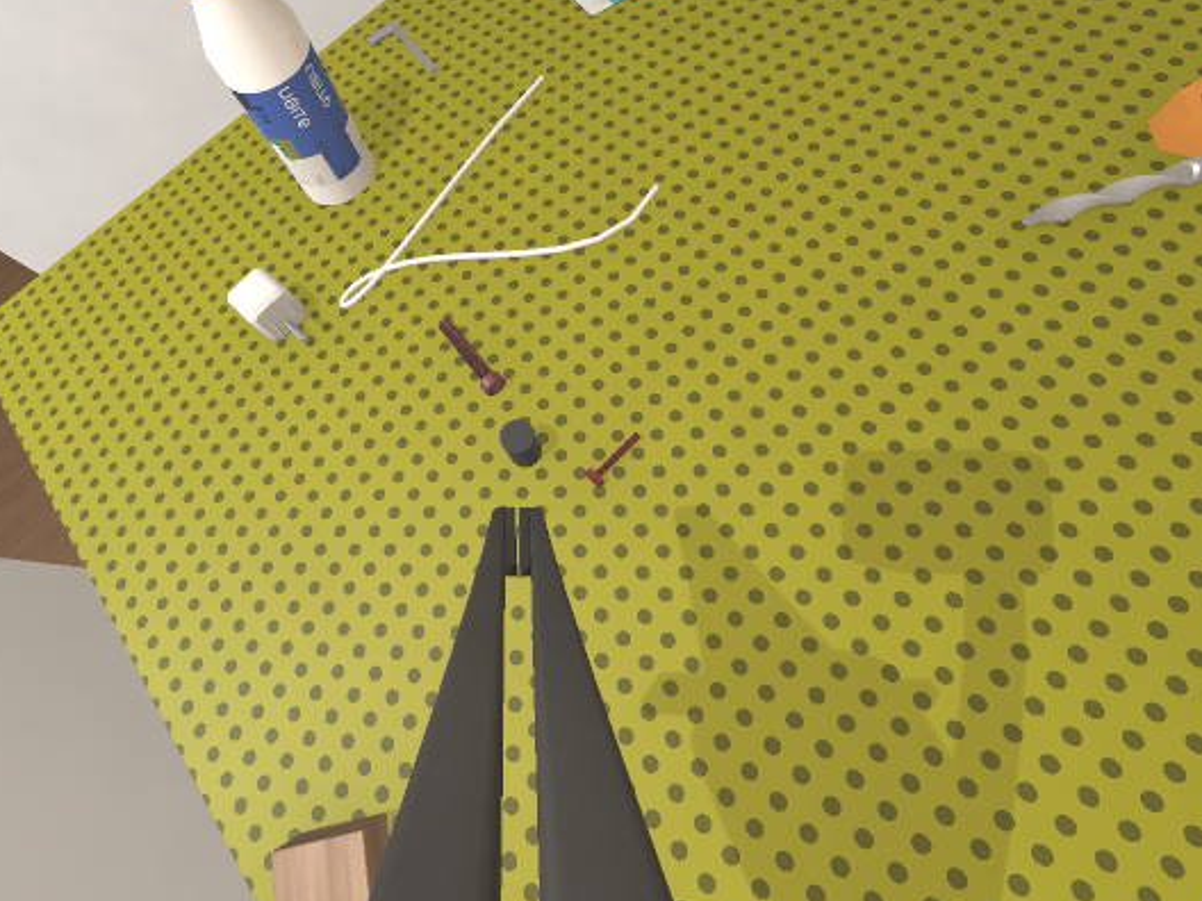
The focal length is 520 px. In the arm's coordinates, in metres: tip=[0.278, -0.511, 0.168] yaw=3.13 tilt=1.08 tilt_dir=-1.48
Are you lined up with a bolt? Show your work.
Bolt: pixel (611, 460)
Spot straight below the gripper: (573, 572)
Offset right in the picture ≈ 0.020 m
Offset up in the picture ≈ 0.050 m
Picture right, in the arm's axes = (cos(yaw), sin(yaw)) = (cos(3.13), sin(3.13)) = (-1.000, 0.012)
Picture up, in the arm's axes = (-sin(yaw), cos(yaw)) = (-0.012, -1.000)
Move = offset right × picture right + offset up × picture up = 0.020 × (-1.000, 0.012) + 0.050 × (-0.012, -1.000) = (-0.021, -0.050) m
Target = tip + move = (0.278, -0.511) + (-0.021, -0.050) = (0.257, -0.561) m
Length of the move = √((-0.021)² + (-0.050)²) = 0.054 m
Lined up (within 0.02 m)? 0.054 ≥ 0.02, so no
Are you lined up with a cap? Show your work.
Cap: pixel (520, 442)
Spot straight below the gripper: (573, 572)
Offset right in the picture ≈ -0.020 m
Offset up in the picture ≈ 0.056 m
Picture right, in the arm's axes = (cos(yaw), sin(yaw)) = (cos(3.13), sin(3.13)) = (-1.000, 0.012)
Picture up, in the arm's axes = (-sin(yaw), cos(yaw)) = (-0.012, -1.000)
Move = offset right × picture right + offset up × picture up = -0.020 × (-1.000, 0.012) + 0.056 × (-0.012, -1.000) = (0.019, -0.056) m
Target = tip + move = (0.278, -0.511) + (0.019, -0.056) = (0.297, -0.567) m
Length of the move = √(0.019² + (-0.056)²) = 0.059 m
Lined up (within 0.02 m)? 0.059 ≥ 0.02, so no
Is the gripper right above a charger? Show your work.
Charger: pixel (269, 306)
Spot straight below the gripper: (573, 572)
Offset right in the picture ≈ -0.161 m
Offset up in the picture ≈ 0.147 m
Picture right, in the arm's axes = (cos(yaw), sin(yaw)) = (cos(3.13), sin(3.13)) = (-1.000, 0.012)
Picture up, in the arm's axes = (-sin(yaw), cos(yaw)) = (-0.012, -1.000)
Move = offset right × picture right + offset up × picture up = -0.161 × (-1.000, 0.012) + 0.147 × (-0.012, -1.000) = (0.159, -0.149) m
Target = tip + move = (0.278, -0.511) + (0.159, -0.149) = (0.437, -0.660) m
Length of the move = √(0.159² + (-0.149)²) = 0.218 m
Lined up (within 0.02 m)? 0.218 ≥ 0.02, so no
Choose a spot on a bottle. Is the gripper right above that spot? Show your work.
Bottle: pixel (269, 64)
Spot straight below the gripper: (573, 572)
Offset right in the picture ≈ -0.134 m
Offset up in the picture ≈ 0.244 m
Picture right, in the arm's axes = (cos(yaw), sin(yaw)) = (cos(3.13), sin(3.13)) = (-1.000, 0.012)
Picture up, in the arm's axes = (-sin(yaw), cos(yaw)) = (-0.012, -1.000)
Move = offset right × picture right + offset up × picture up = -0.134 × (-1.000, 0.012) + 0.244 × (-0.012, -1.000) = (0.131, -0.246) m
Target = tip + move = (0.278, -0.511) + (0.131, -0.246) = (0.409, -0.757) m
Length of the move = √(0.131² + (-0.246)²) = 0.279 m
Lined up (within 0.02 m)? 0.279 ≥ 0.02, so no
